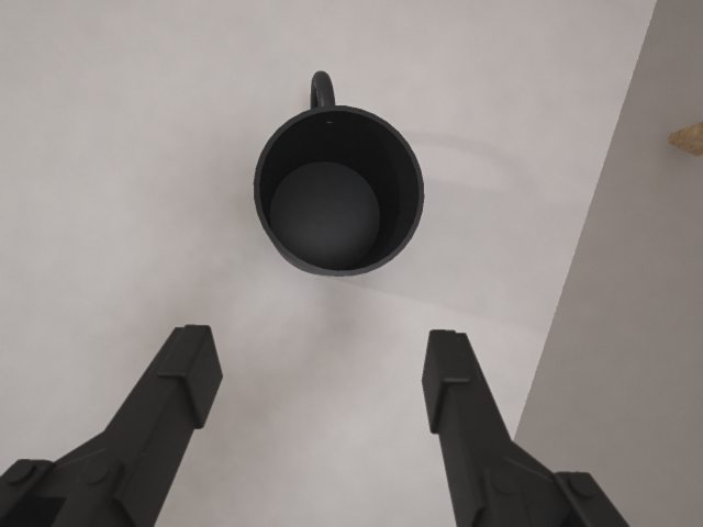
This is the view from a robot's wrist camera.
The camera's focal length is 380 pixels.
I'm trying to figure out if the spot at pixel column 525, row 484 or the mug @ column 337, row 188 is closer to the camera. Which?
The spot at pixel column 525, row 484 is closer.

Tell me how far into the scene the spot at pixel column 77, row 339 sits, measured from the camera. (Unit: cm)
26.8 cm, roughly.

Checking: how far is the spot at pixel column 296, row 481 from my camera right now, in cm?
28.9 cm.

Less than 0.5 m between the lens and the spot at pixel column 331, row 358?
Yep

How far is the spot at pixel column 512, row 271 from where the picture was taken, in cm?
That's 32.1 cm.

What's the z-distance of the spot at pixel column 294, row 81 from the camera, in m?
About 0.296 m from the camera.

